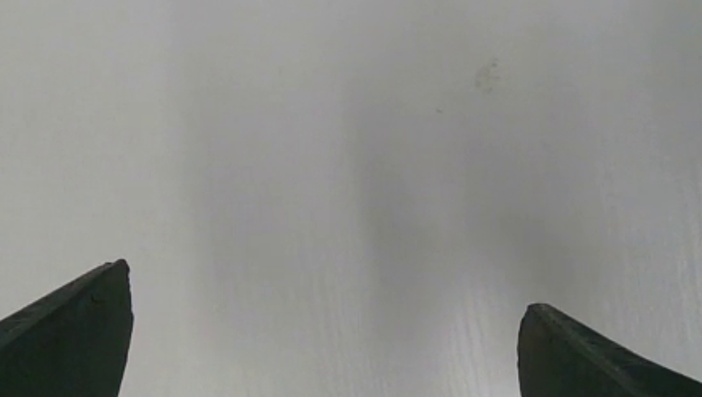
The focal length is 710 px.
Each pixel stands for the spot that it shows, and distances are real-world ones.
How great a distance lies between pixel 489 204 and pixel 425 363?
64 millimetres

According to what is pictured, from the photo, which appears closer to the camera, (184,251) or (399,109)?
(399,109)

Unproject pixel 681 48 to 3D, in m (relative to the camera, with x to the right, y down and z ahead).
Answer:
(0.110, -0.050, 0.243)

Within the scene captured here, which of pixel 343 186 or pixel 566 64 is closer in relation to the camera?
pixel 566 64

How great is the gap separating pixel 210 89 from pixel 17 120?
10.7cm

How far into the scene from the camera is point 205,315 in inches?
11.75

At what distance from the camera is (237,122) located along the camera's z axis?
297 mm

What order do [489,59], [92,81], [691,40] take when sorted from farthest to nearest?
[92,81], [489,59], [691,40]

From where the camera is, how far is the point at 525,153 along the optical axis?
25.8 cm

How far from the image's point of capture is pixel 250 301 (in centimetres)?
29.2

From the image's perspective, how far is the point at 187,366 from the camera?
0.301 meters

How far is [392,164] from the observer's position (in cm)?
27.4

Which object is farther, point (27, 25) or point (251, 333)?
point (27, 25)

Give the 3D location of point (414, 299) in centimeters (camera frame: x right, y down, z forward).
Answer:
(2.4, 3.9, 26.9)

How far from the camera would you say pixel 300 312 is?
0.933ft

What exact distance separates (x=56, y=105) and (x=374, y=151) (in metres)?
0.158

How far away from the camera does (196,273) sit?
301 millimetres

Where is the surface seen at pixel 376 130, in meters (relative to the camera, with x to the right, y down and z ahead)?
(0.009, -0.026, 0.277)

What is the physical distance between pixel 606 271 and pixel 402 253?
0.239ft

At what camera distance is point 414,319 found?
0.269m

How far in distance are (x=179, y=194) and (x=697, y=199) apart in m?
0.201

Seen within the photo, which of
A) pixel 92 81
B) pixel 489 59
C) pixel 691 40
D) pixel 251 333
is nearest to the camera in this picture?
pixel 691 40

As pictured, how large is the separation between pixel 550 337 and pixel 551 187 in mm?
135
